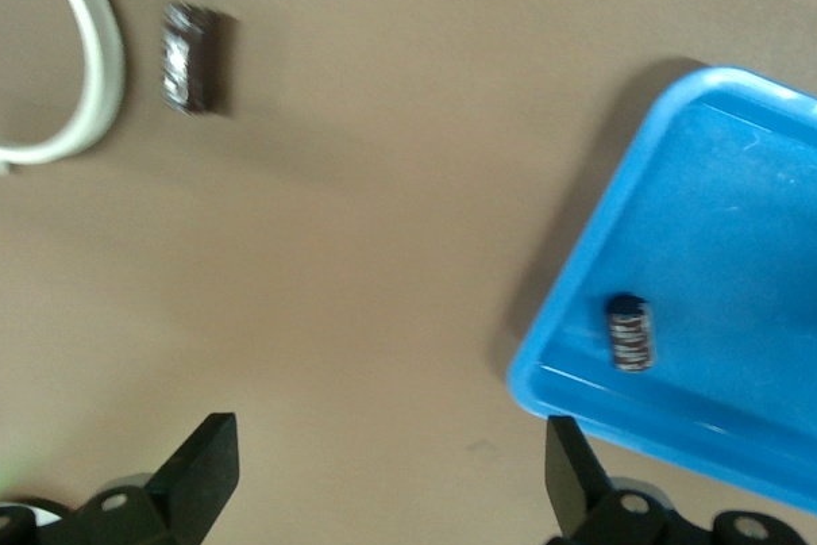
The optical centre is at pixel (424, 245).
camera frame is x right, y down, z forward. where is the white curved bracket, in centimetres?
[-21.1, -8.9, 33.5]

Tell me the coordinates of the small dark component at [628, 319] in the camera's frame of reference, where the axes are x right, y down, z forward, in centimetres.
[13.7, 5.0, 35.1]

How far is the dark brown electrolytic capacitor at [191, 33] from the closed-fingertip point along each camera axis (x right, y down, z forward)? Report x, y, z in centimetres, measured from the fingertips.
[-12.6, -18.6, 13.9]

